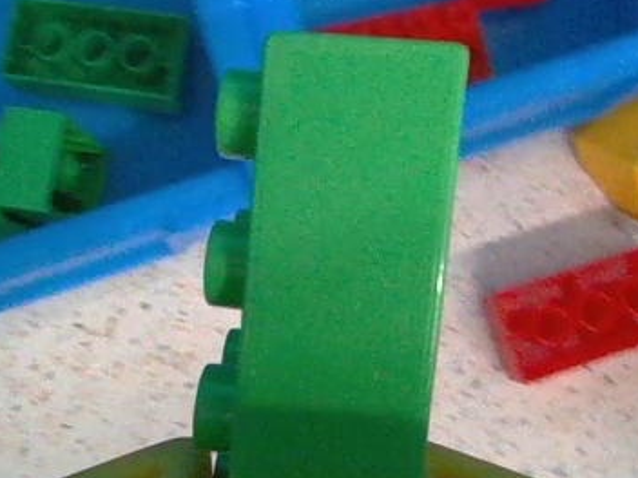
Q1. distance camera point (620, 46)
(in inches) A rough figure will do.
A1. 9

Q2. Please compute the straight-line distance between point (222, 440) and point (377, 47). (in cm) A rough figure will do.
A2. 4

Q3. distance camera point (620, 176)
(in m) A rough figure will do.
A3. 0.25

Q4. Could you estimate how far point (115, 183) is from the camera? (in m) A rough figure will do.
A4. 0.26

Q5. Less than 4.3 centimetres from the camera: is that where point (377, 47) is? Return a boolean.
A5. False

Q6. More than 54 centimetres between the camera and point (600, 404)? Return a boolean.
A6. False

